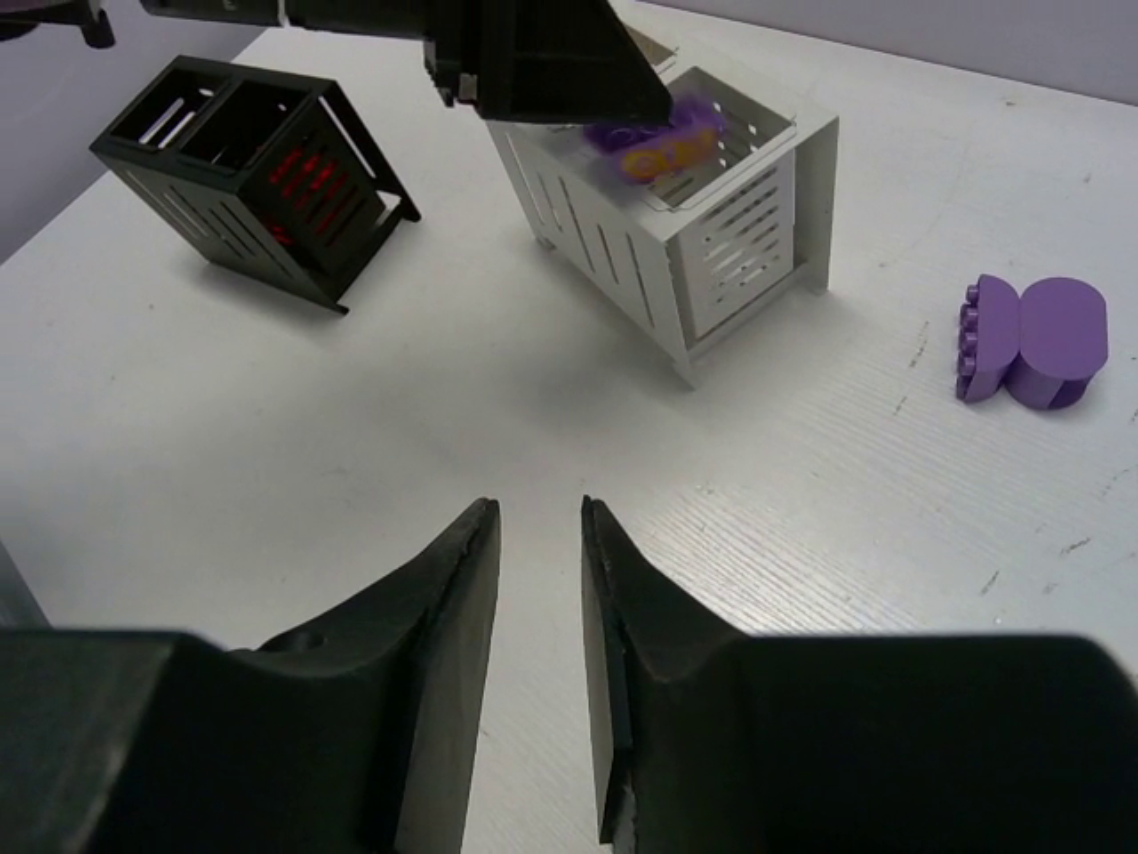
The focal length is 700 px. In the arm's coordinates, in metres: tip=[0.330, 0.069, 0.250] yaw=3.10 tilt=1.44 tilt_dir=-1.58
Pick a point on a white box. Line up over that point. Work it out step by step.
White box: pixel (694, 253)
Going straight down, the gripper lands at: (680, 710)
Error right in the image ≈ 0.036 m
Error up in the image ≈ 0.192 m
Image right, in the arm's axes = (cos(yaw), sin(yaw)) = (cos(3.10), sin(3.10)) = (-0.999, 0.042)
Image up, in the arm's axes = (-sin(yaw), cos(yaw)) = (-0.042, -0.999)
Move = error right · image right + error up · image up = 0.036 · (-0.999, 0.042) + 0.192 · (-0.042, -0.999) = (-0.044, -0.190) m
Target = tip + move = (0.330, 0.069) + (-0.044, -0.190) = (0.286, -0.121) m
Length of the move = √((-0.044)² + (-0.190)²) = 0.195 m
Lined up before moving (within 0.02 m)? 0.195 ≥ 0.02, so no
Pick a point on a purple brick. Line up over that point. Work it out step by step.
Purple brick: pixel (985, 346)
Going straight down, the gripper lands at: (680, 710)
Error right in the image ≈ 0.175 m
Error up in the image ≈ 0.162 m
Image right, in the arm's axes = (cos(yaw), sin(yaw)) = (cos(3.10), sin(3.10)) = (-0.999, 0.042)
Image up, in the arm's axes = (-sin(yaw), cos(yaw)) = (-0.042, -0.999)
Move = error right · image right + error up · image up = 0.175 · (-0.999, 0.042) + 0.162 · (-0.042, -0.999) = (-0.182, -0.154) m
Target = tip + move = (0.330, 0.069) + (-0.182, -0.154) = (0.148, -0.085) m
Length of the move = √((-0.182)² + (-0.154)²) = 0.238 m
Lined up before moving (within 0.02 m)? 0.238 ≥ 0.02, so no
